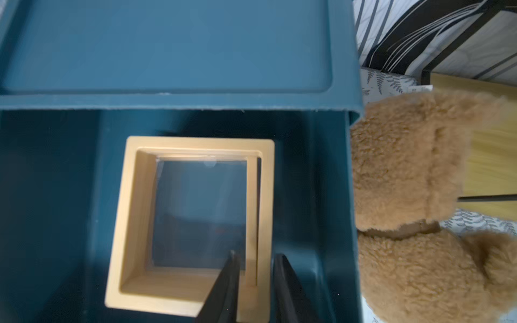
How far do the fingertips need to slide left or right to match up with the teddy bear located at (x=435, y=276)?
15.8 cm right
What distance separates the teddy bear located at (x=435, y=276) from the camera?
15.9 cm
vertical gripper-frame offset to the teddy bear located at (x=435, y=276)?
6.8 cm down
